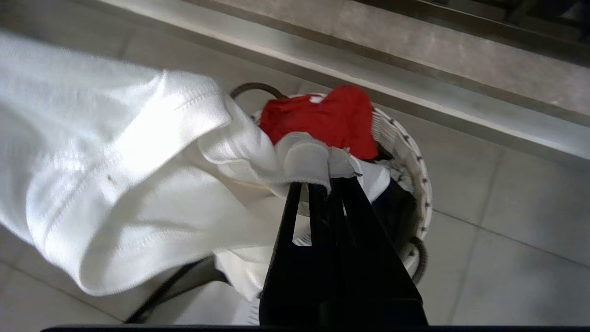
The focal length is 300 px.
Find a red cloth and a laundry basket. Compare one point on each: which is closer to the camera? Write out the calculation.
Red cloth: pixel (337, 119), depth ≈ 48.6 cm
Laundry basket: pixel (396, 142), depth ≈ 55.0 cm
Comparison: 48.6 < 55.0
Answer: red cloth
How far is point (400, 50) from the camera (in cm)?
60.8
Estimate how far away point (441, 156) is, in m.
0.831
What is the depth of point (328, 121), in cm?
49.0
